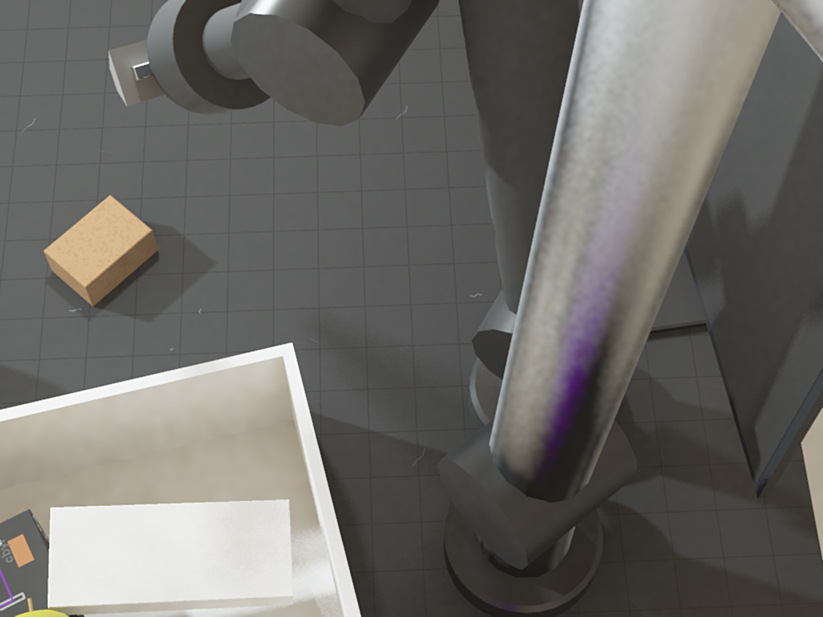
**Question:** Determine whether the box at x=101, y=250 is positioned at a distance of less than 900 millimetres from the camera.
(A) Yes (B) No
**Answer:** (B) No

**Question:** In this picture, how far from the camera is point x=104, y=553?
(A) 528 millimetres (B) 1037 millimetres
**Answer:** (B) 1037 millimetres

**Question:** depth from camera for point x=95, y=257
(A) 1220 millimetres (B) 2621 millimetres (C) 12100 millimetres (D) 5631 millimetres
**Answer:** (A) 1220 millimetres

**Question:** Camera-to-point x=718, y=280 range?
(A) 529 millimetres (B) 1085 millimetres
**Answer:** (B) 1085 millimetres

**Question:** What is the range offset of point x=681, y=328 behind point x=325, y=504?
(A) 772 millimetres (B) 199 millimetres (C) 392 millimetres (D) 1521 millimetres
**Answer:** (B) 199 millimetres

**Question:** What's the range from the camera to point x=24, y=552?
(A) 1055 millimetres (B) 640 millimetres
**Answer:** (A) 1055 millimetres

**Question:** So how far away from us is point x=307, y=464 in this picture?
(A) 1103 millimetres (B) 544 millimetres (C) 268 millimetres (D) 2235 millimetres
**Answer:** (A) 1103 millimetres

